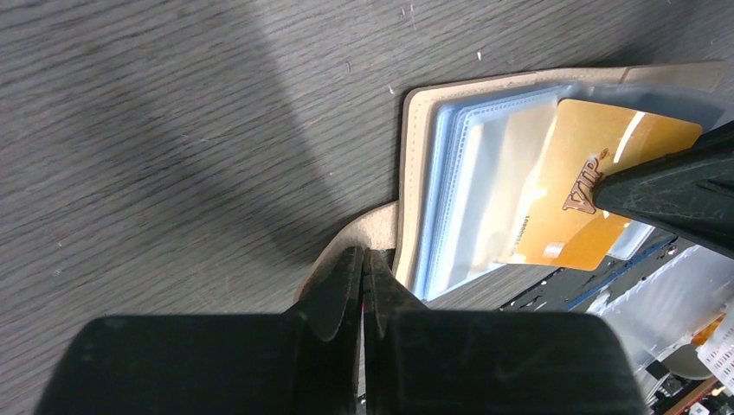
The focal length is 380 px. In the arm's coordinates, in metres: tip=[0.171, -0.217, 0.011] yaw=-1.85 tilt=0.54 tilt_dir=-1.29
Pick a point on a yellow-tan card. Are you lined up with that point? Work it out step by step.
Yellow-tan card: pixel (563, 207)
Going straight down, the gripper lands at: (356, 251)
Offset right in the image ~ 0.097 m
Offset up in the image ~ 0.002 m
Image right, in the arm's axes = (cos(yaw), sin(yaw)) = (cos(-1.85), sin(-1.85)) = (-0.276, -0.961)
Image up, in the arm's axes = (-sin(yaw), cos(yaw)) = (0.961, -0.276)
Move = offset right * image right + offset up * image up = 0.097 * (-0.276, -0.961) + 0.002 * (0.961, -0.276) = (-0.025, -0.094) m
Goal = tip + move = (0.171, -0.217) + (-0.025, -0.094) = (0.146, -0.311) m
Distance to move = sqrt((-0.025)**2 + (-0.094)**2) = 0.097 m
Lined up (within 0.02 m)? 0.097 >= 0.02, so no
